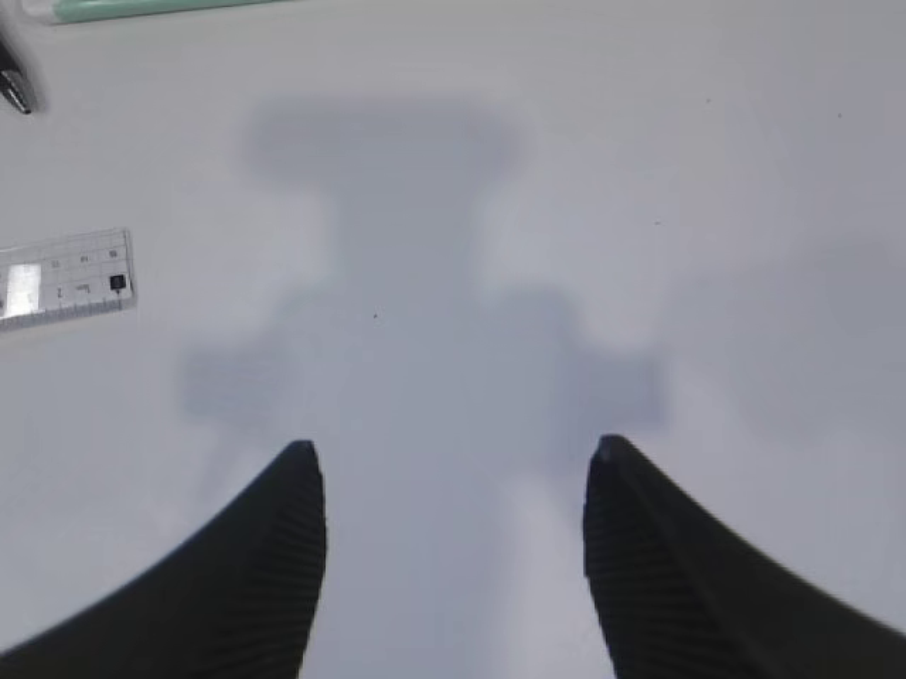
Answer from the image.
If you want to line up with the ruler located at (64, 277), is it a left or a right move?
Left
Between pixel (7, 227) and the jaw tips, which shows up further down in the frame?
The jaw tips
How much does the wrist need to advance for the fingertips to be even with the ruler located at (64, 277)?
13.7 centimeters
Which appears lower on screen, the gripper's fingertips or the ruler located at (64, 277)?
The gripper's fingertips
